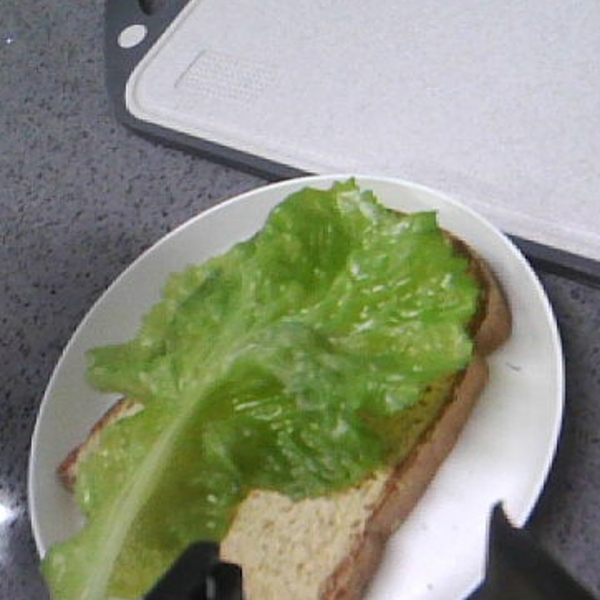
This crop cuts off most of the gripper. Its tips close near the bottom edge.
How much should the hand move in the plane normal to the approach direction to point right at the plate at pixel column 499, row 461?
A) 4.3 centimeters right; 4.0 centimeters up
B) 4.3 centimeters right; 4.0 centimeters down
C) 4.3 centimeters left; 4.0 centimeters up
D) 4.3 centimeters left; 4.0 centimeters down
B) 4.3 centimeters right; 4.0 centimeters down
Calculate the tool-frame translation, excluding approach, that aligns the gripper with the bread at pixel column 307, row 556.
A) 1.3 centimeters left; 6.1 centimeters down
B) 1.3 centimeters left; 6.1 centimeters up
A) 1.3 centimeters left; 6.1 centimeters down
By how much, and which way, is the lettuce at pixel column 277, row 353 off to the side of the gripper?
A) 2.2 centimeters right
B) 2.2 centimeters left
B) 2.2 centimeters left
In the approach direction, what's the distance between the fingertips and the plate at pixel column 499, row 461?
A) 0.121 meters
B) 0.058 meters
A) 0.121 meters
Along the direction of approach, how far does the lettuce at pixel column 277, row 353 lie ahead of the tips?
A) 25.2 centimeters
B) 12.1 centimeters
B) 12.1 centimeters
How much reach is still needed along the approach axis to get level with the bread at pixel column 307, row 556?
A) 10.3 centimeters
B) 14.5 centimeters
A) 10.3 centimeters
